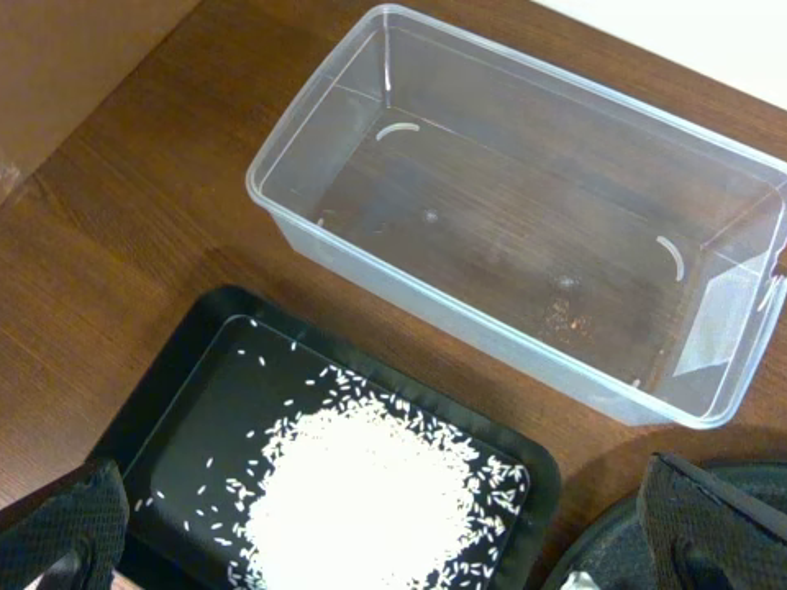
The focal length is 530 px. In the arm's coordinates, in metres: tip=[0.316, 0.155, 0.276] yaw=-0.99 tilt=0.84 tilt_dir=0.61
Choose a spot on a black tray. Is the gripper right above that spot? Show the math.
Black tray: pixel (209, 395)
Where the gripper would land: (395, 502)
Gap right in the picture ≈ -0.136 m
Gap up in the picture ≈ 0.071 m
Picture right, in the arm's axes = (cos(yaw), sin(yaw)) = (cos(-0.99), sin(-0.99)) = (0.549, -0.836)
Picture up, in the arm's axes = (-sin(yaw), cos(yaw)) = (0.836, 0.549)
Move = gap right × picture right + gap up × picture up = -0.136 × (0.549, -0.836) + 0.071 × (0.836, 0.549) = (-0.015, 0.153) m
Goal = tip + move = (0.316, 0.155) + (-0.015, 0.153) = (0.301, 0.308) m
Length of the move = √((-0.015)² + 0.153²) = 0.154 m
Lined up (within 0.02 m)? 0.154 ≥ 0.02, so no
